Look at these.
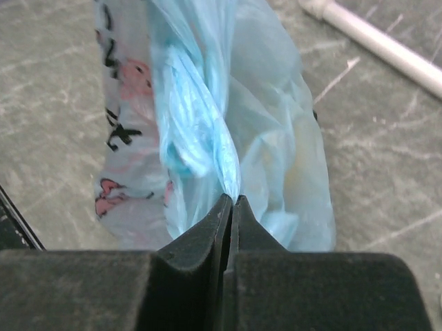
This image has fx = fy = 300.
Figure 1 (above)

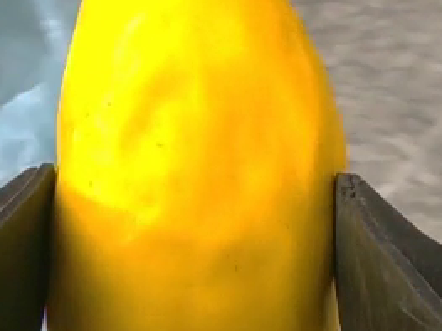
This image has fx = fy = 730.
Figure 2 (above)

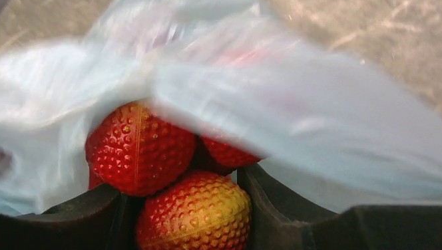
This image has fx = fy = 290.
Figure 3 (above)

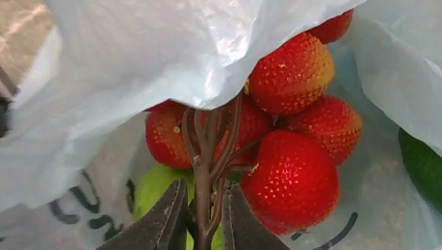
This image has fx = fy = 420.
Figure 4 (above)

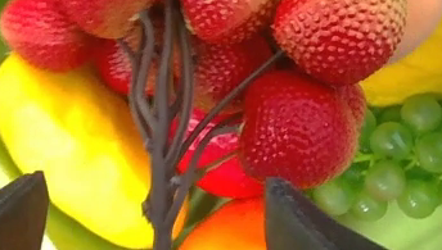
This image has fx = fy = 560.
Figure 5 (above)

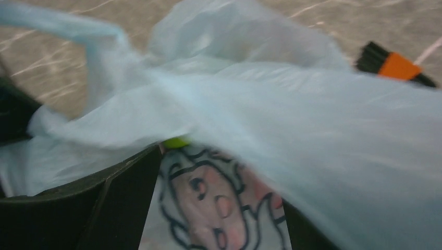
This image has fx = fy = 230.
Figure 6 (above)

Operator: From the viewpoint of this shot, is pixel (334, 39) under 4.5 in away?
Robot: No.
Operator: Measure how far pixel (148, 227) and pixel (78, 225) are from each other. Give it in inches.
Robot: 7.0
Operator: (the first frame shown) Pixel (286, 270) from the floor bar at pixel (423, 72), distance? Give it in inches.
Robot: 16.0
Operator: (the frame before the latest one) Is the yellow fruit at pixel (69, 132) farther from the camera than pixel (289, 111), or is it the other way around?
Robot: yellow fruit at pixel (69, 132)
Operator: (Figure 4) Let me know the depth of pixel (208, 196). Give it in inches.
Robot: 5.2
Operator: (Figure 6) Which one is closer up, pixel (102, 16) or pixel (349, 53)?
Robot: pixel (349, 53)
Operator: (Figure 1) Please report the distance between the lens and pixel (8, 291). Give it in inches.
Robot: 1.3
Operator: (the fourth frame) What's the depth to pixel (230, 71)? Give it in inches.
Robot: 4.5
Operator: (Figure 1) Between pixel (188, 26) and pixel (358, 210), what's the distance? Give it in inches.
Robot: 9.6
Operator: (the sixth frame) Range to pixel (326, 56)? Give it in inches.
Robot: 9.4
